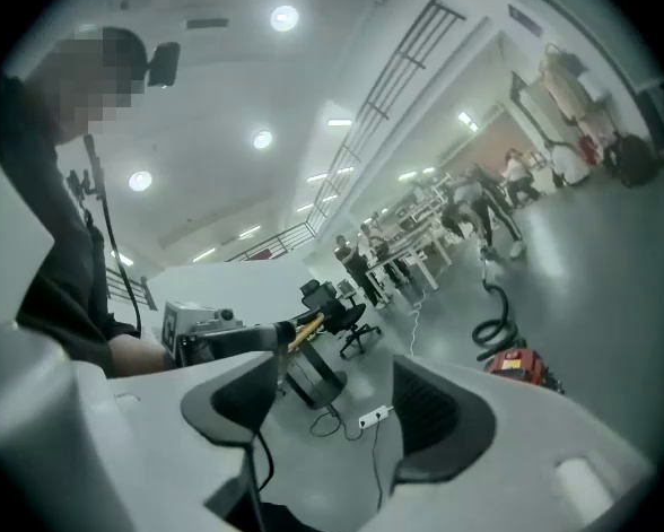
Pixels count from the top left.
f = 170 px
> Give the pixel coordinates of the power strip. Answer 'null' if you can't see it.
376,413
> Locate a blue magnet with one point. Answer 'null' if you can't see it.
null
